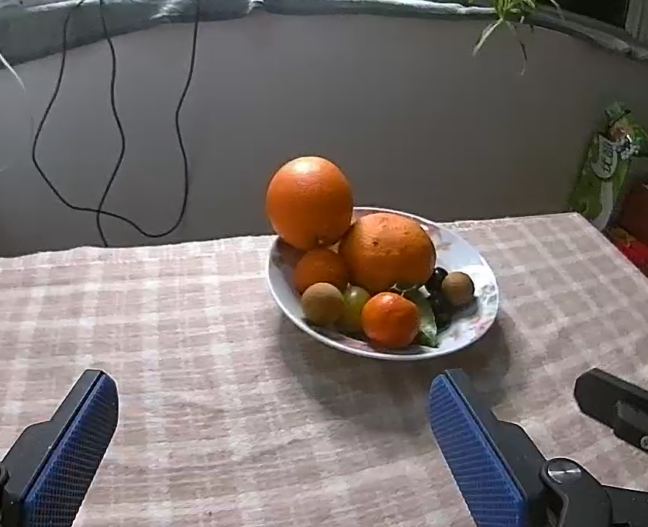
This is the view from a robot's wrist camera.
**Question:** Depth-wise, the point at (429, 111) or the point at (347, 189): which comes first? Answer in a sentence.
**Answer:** That's the point at (347, 189).

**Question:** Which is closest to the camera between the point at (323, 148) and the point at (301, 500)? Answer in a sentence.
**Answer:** Pretty sure it's the point at (301, 500).

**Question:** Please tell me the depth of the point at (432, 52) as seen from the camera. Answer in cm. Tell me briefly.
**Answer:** Roughly 67.2 cm from the viewpoint.

